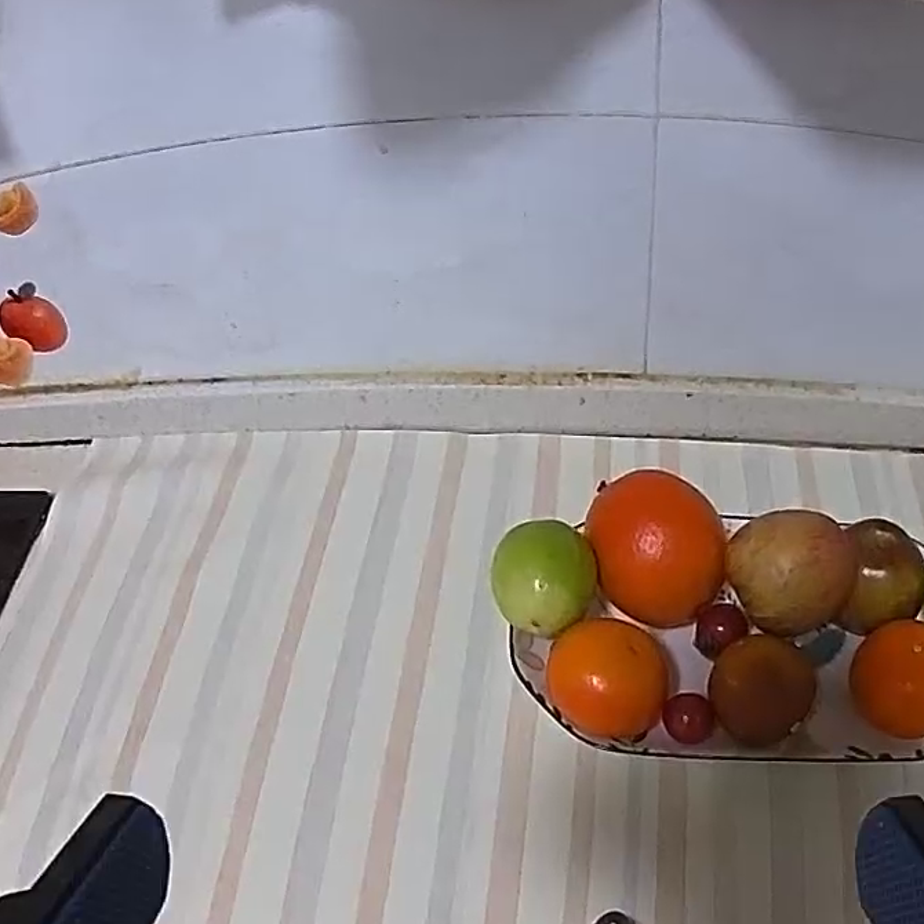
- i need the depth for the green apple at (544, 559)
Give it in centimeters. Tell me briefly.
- The green apple at (544, 559) has a depth from the camera of 42.9 centimeters.
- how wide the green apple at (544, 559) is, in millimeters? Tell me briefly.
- To grasp the green apple at (544, 559), the gripper must open about 54 millimeters.
